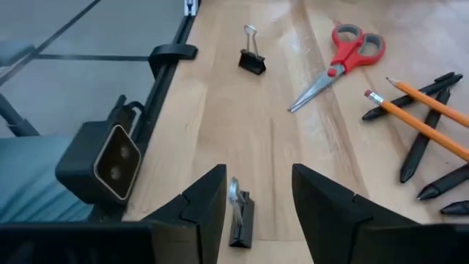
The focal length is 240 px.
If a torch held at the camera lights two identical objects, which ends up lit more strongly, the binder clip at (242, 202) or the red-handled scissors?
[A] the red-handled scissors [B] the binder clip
[B] the binder clip
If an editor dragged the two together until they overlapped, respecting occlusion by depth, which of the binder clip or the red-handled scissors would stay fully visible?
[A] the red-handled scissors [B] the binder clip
[B] the binder clip
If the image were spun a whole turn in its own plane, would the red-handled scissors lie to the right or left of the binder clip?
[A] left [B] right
[B] right
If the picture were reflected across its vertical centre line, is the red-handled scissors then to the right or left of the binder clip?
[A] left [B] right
[A] left
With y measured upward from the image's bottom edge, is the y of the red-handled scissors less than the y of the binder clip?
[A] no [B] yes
[A] no
